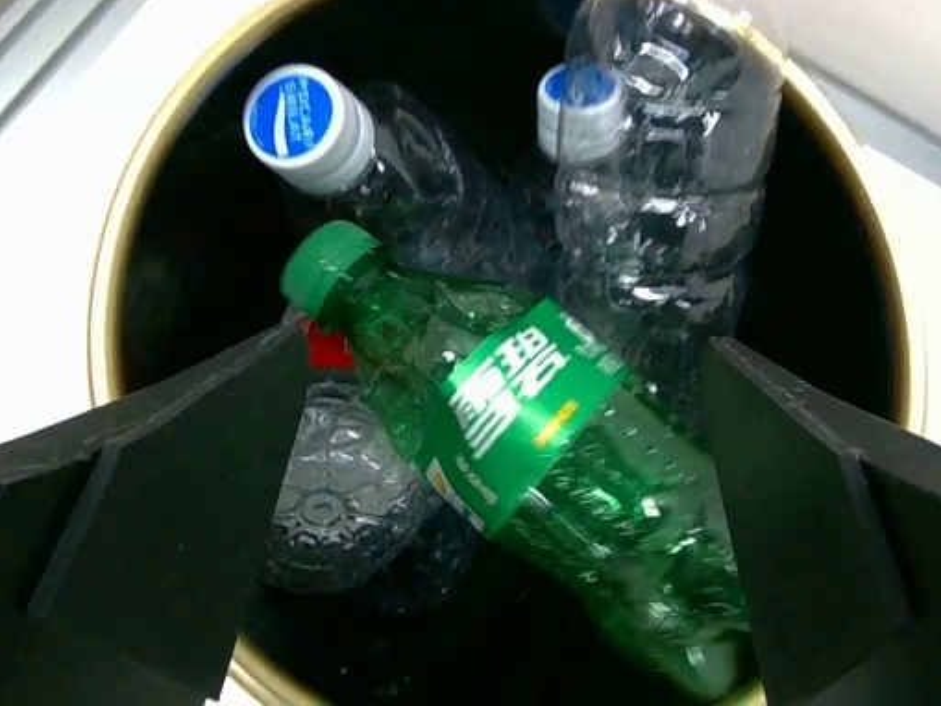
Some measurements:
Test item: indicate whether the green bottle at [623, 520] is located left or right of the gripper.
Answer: I'd say right.
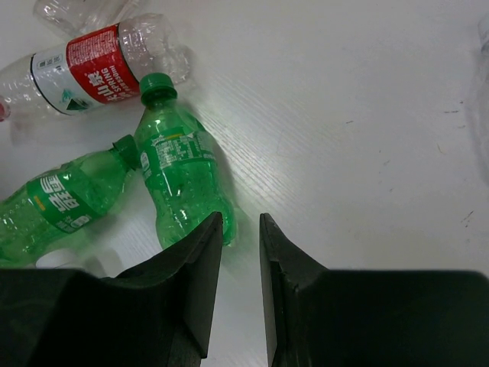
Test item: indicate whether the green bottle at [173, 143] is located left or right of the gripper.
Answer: I'd say left.
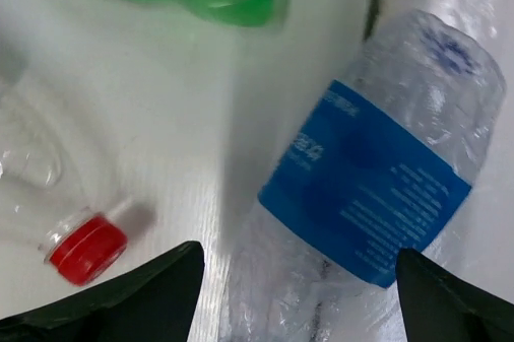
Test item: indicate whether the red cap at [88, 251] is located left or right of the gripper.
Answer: I'd say left.
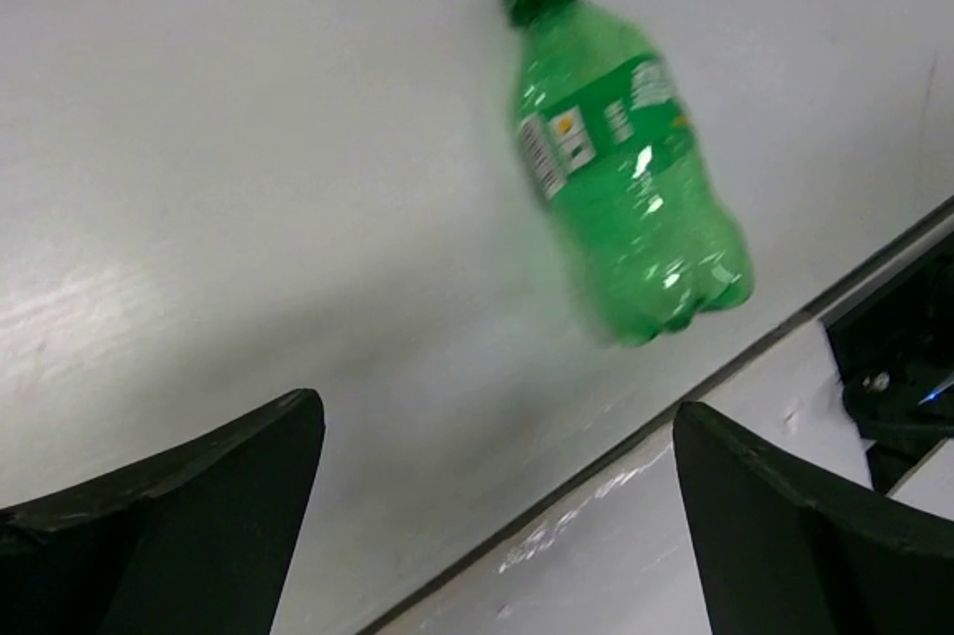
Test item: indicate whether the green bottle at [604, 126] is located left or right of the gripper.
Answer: I'd say right.
